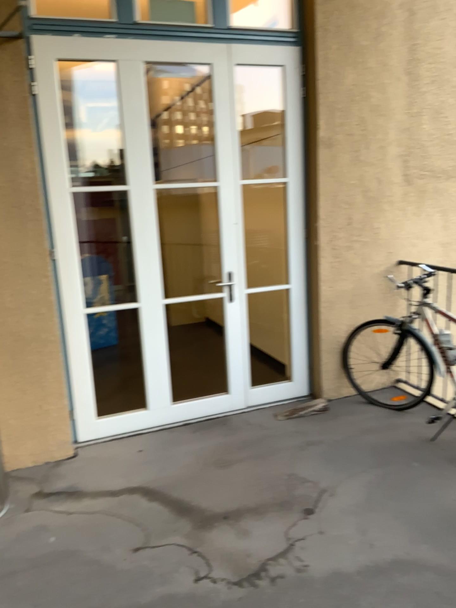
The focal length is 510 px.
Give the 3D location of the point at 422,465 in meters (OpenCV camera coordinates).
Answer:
(1.12, 0.97, 2.93)

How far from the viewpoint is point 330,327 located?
12.7ft

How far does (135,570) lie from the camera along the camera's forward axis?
2.24 meters

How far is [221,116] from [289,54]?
0.64 m

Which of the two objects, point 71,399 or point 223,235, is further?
point 223,235

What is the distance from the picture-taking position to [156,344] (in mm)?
3582

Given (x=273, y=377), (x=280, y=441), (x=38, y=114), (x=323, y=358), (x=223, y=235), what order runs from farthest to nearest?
(x=273, y=377) → (x=323, y=358) → (x=223, y=235) → (x=280, y=441) → (x=38, y=114)

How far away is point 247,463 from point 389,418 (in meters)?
1.12

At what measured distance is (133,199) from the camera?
326 centimetres

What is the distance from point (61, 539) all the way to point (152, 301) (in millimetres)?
1560

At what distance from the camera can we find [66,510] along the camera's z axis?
2707 mm

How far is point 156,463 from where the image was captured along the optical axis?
3.14 metres

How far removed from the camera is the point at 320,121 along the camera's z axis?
3580mm

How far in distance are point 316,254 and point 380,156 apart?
2.82ft

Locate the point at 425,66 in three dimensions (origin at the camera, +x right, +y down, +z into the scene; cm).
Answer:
(146, -170, 376)

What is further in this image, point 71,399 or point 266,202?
point 266,202

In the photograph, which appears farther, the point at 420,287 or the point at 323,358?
the point at 323,358

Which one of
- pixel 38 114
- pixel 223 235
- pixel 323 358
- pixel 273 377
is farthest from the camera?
pixel 273 377

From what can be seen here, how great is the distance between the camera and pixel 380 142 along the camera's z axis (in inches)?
148

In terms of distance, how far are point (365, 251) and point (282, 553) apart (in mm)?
2316

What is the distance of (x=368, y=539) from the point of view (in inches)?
92.5

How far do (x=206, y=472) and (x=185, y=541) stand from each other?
1.98ft

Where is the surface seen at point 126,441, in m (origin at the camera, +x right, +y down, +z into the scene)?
(-0.69, 0.98, 3.46)
